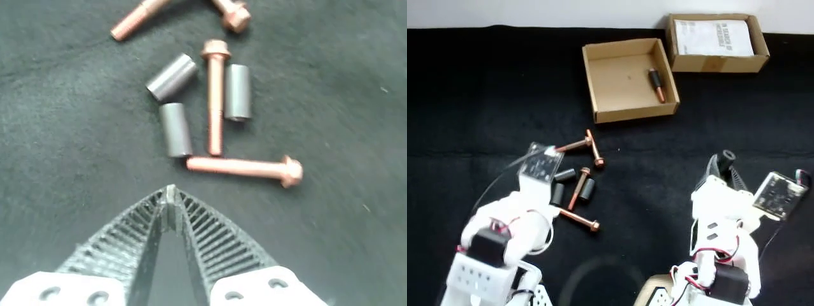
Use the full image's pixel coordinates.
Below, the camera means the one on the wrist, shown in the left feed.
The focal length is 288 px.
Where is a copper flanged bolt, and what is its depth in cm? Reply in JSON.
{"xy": [245, 167], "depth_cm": 19.0}
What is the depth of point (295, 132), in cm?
20.0
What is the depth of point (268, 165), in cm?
18.9
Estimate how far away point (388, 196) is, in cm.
20.0
